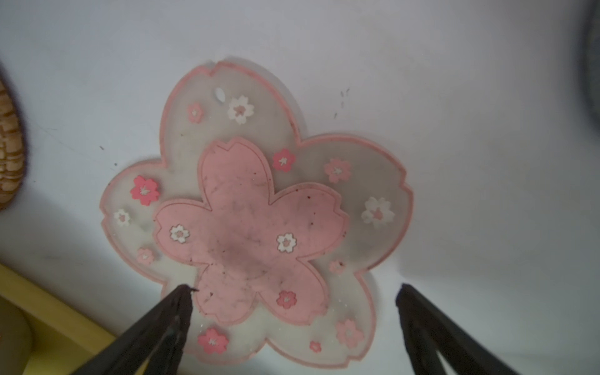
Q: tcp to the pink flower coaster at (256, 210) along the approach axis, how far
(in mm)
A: The pink flower coaster at (256, 210) is 24mm ahead.
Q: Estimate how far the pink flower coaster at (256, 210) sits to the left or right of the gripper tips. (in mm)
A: It's 17mm to the left.
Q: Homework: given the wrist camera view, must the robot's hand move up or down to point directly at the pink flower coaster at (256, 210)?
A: The gripper should go up.
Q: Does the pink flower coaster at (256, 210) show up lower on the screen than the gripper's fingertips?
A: No.
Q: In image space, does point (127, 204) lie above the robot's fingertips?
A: Yes.
